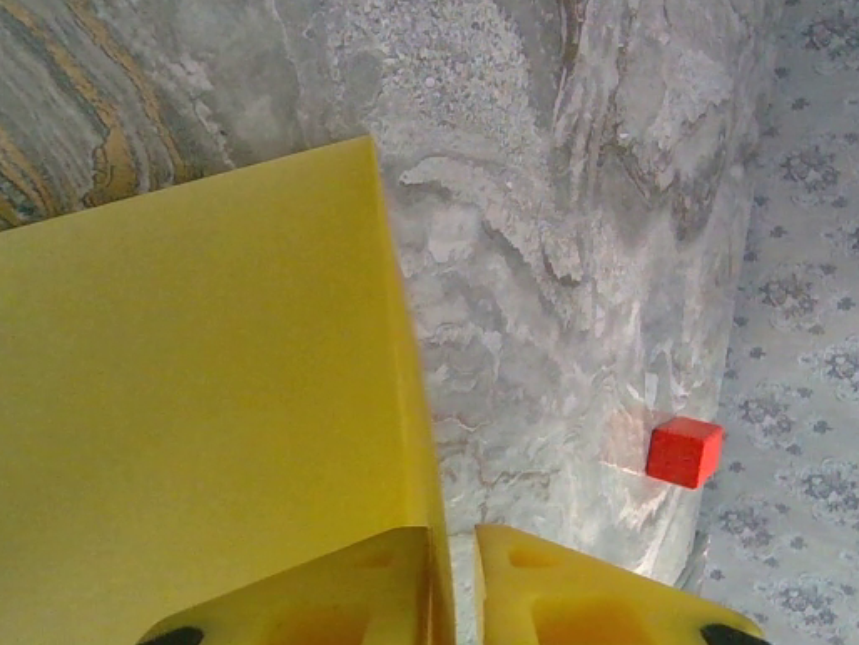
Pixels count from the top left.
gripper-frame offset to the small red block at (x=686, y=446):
right by 13.9 cm, down by 16.1 cm, forward by 24.2 cm
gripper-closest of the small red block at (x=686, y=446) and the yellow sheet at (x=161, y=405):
the yellow sheet
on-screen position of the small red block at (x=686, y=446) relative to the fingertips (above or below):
above
